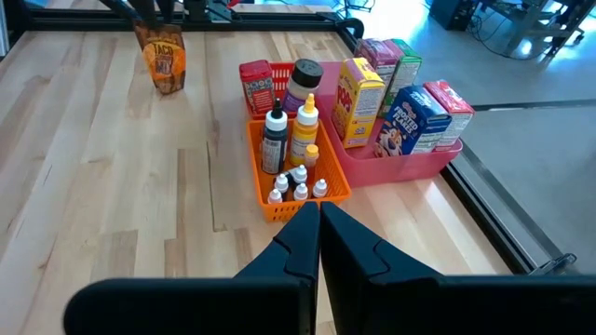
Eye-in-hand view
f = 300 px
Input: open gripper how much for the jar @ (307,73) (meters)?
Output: 0.044
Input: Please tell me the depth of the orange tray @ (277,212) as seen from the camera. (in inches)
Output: 14.6
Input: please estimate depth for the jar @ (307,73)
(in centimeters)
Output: 43.4
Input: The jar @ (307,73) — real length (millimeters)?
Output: 78
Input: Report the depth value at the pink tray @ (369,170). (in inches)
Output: 16.6
